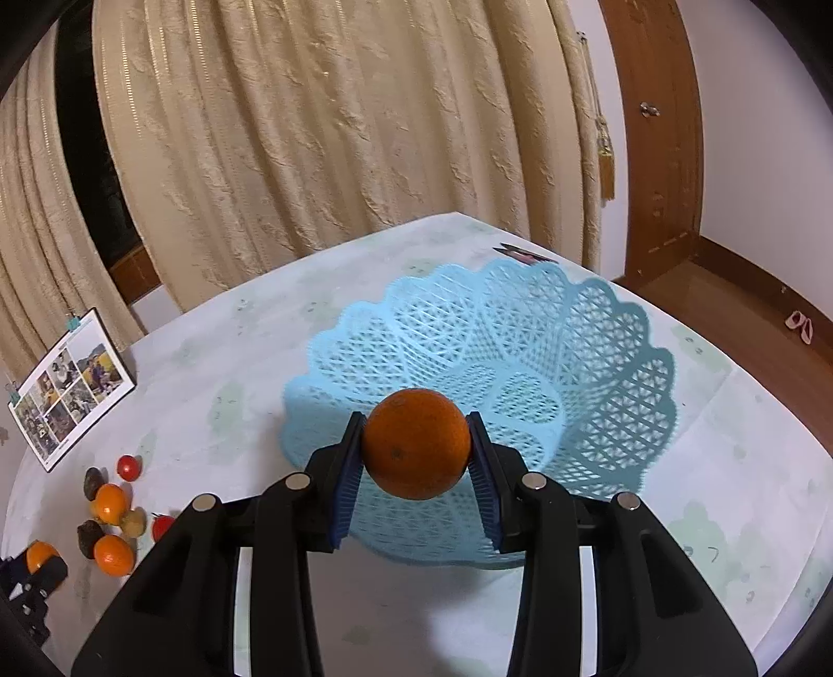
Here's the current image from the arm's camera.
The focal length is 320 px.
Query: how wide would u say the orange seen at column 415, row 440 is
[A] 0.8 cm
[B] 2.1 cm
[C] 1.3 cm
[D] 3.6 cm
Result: D
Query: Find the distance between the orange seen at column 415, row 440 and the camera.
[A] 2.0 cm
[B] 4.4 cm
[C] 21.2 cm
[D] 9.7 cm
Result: D
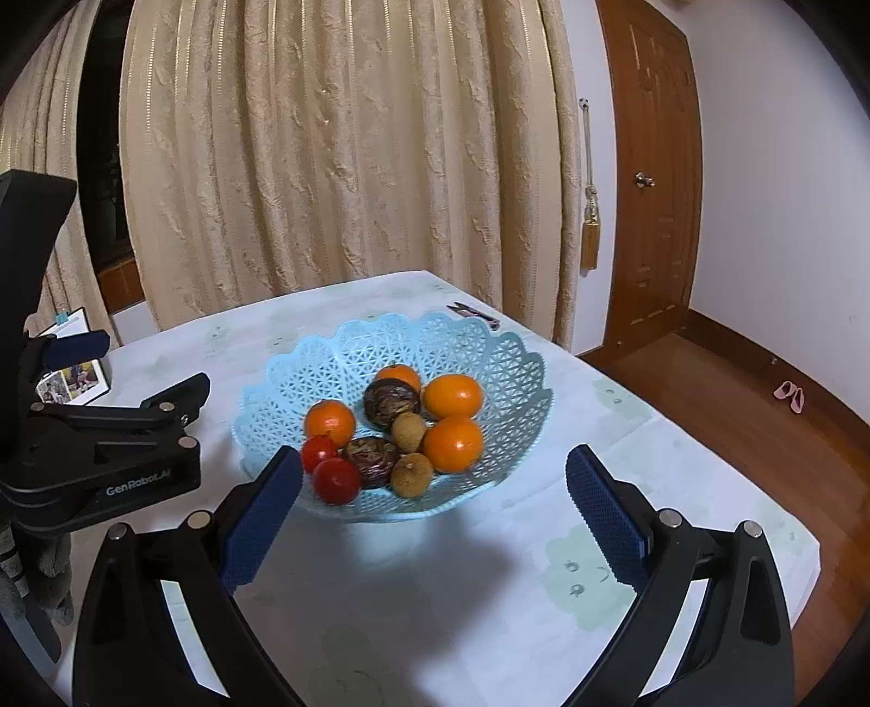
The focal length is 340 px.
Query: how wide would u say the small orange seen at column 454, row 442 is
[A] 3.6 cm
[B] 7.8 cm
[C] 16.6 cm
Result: A
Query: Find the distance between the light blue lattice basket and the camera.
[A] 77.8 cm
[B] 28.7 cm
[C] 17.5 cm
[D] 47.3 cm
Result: B
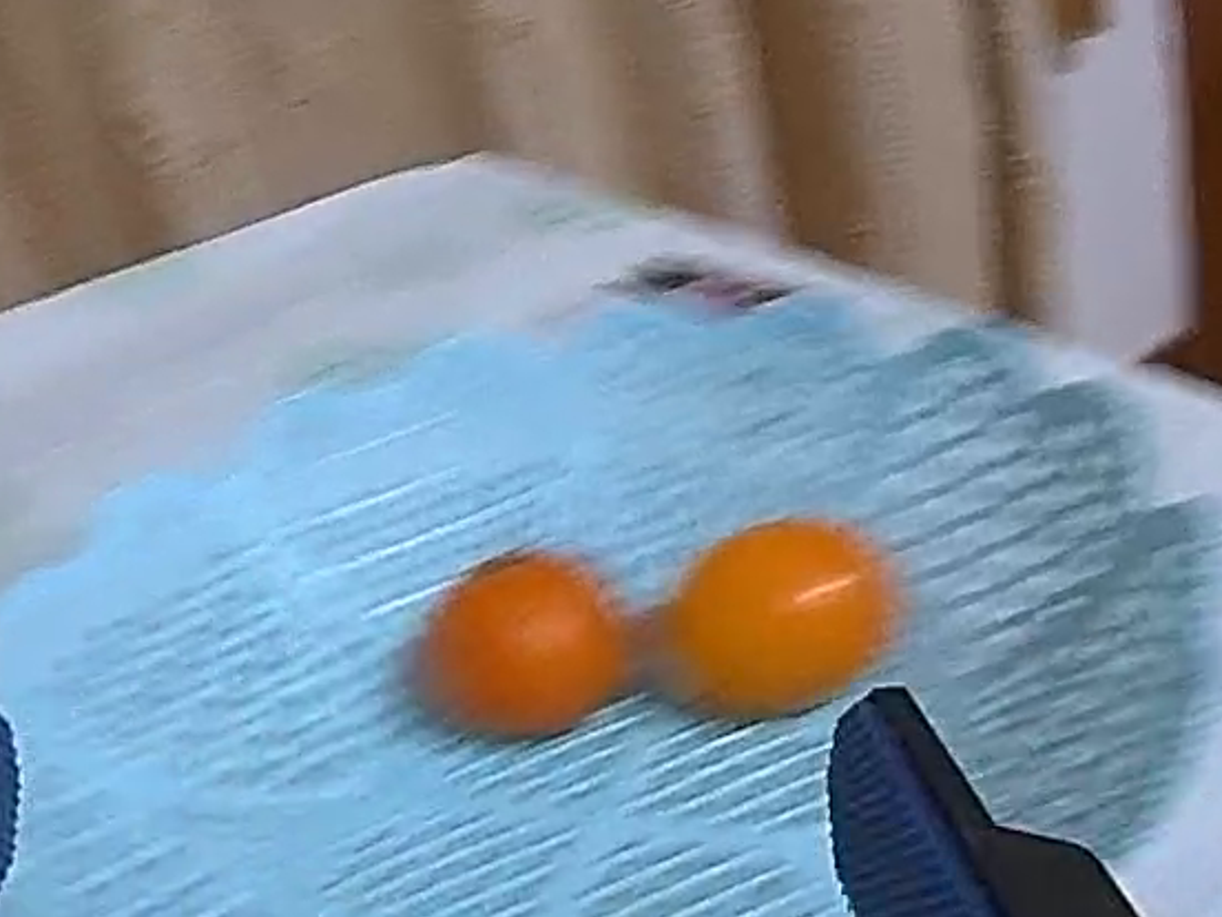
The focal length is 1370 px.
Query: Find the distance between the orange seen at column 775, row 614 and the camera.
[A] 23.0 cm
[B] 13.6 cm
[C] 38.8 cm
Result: A
